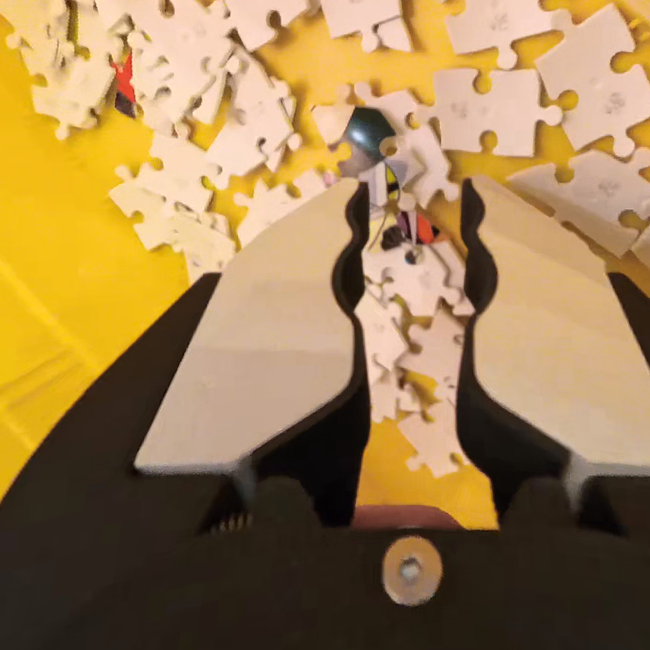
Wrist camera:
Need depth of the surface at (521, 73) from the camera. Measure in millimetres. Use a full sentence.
From where the picture was taken, the surface at (521, 73) is about 120 mm away.
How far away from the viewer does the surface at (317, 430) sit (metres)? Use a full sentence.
The camera is separated from the surface at (317, 430) by 0.073 m.
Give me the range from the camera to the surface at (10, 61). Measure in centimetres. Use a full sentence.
Seen from the camera, the surface at (10, 61) lies at a depth of 21.3 cm.
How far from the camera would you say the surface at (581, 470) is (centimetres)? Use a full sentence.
The surface at (581, 470) sits 6.2 cm from the camera.
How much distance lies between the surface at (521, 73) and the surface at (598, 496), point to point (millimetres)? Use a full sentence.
Between the surface at (521, 73) and the surface at (598, 496), the distance is 109 mm.
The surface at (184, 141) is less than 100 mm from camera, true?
No.
